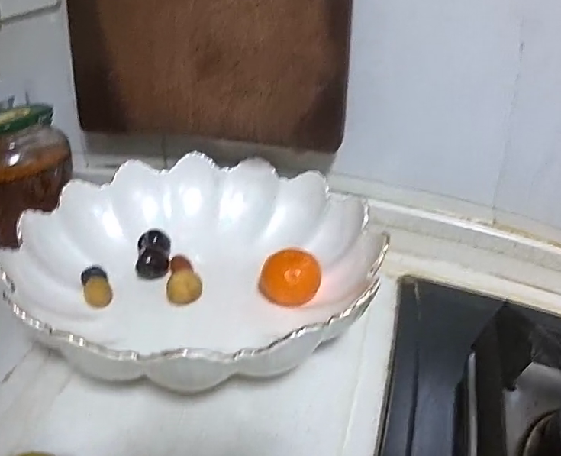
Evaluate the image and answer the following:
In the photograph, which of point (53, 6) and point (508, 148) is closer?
point (508, 148)

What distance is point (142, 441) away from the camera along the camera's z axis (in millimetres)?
245

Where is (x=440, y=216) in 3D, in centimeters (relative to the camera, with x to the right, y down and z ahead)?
(15.4, -1.7, 43.9)

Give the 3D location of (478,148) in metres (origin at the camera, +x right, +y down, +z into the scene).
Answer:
(0.182, -0.082, 0.407)

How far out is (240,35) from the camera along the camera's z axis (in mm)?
386

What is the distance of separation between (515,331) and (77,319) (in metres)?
0.306

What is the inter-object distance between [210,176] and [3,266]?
0.222 m

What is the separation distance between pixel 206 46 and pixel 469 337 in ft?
1.067

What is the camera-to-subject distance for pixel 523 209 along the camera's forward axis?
417 millimetres

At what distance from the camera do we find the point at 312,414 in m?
0.273

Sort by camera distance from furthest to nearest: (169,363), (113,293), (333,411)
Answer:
(113,293), (333,411), (169,363)

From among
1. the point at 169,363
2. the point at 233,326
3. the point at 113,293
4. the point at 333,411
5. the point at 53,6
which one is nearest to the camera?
the point at 169,363

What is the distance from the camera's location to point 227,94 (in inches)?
16.27

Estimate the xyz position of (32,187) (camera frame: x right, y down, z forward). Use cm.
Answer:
(-21.1, -4.5, 37.1)

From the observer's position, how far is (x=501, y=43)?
0.358 m

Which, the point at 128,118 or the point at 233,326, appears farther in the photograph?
the point at 128,118

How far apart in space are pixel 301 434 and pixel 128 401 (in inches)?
4.42

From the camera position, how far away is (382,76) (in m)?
0.404

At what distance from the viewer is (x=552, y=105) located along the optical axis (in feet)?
1.201

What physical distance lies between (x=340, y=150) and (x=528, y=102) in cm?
18.6

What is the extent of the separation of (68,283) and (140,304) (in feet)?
0.213

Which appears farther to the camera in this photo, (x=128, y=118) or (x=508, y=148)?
(x=128, y=118)

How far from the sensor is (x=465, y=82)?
0.383m
